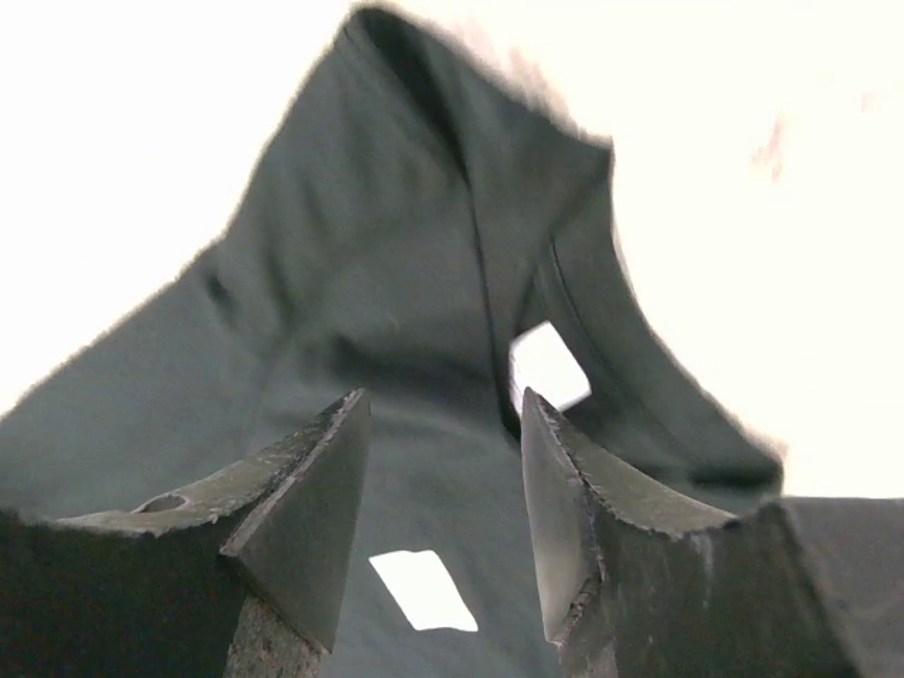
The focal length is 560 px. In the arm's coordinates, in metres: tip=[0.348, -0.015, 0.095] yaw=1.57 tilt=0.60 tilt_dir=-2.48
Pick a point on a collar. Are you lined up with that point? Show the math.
Collar: pixel (565, 283)
Spot straight below the gripper: (531, 307)
Error right in the picture ≈ 0.012 m
Error up in the picture ≈ 0.011 m
Picture right, in the arm's axes = (cos(yaw), sin(yaw)) = (cos(1.57), sin(1.57)) = (0.001, 1.000)
Picture up, in the arm's axes = (-sin(yaw), cos(yaw)) = (-1.000, 0.001)
Move = error right · picture right + error up · picture up = 0.012 · (0.001, 1.000) + 0.011 · (-1.000, 0.001) = (-0.011, 0.012) m
Goal = tip + move = (0.348, -0.015) + (-0.011, 0.012) = (0.337, -0.003) m
Length of the move = √((-0.011)² + 0.012²) = 0.016 m
Lined up (within 0.02 m)? 0.016 < 0.02, so yes
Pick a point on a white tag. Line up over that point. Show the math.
White tag: pixel (417, 591)
Spot straight below the gripper: (531, 307)
Error right in the picture ≈ -0.062 m
Error up in the picture ≈ -0.184 m
Picture right, in the arm's axes = (cos(yaw), sin(yaw)) = (cos(1.57), sin(1.57)) = (0.001, 1.000)
Picture up, in the arm's axes = (-sin(yaw), cos(yaw)) = (-1.000, 0.001)
Move = error right · picture right + error up · picture up = -0.062 · (0.001, 1.000) + (-0.184) · (-1.000, 0.001) = (0.184, -0.062) m
Goal = tip + move = (0.348, -0.015) + (0.184, -0.062) = (0.532, -0.077) m
Length of the move = √(0.184² + (-0.062)²) = 0.194 m
Lined up before the move (within 0.02 m)? 0.194 ≥ 0.02, so no
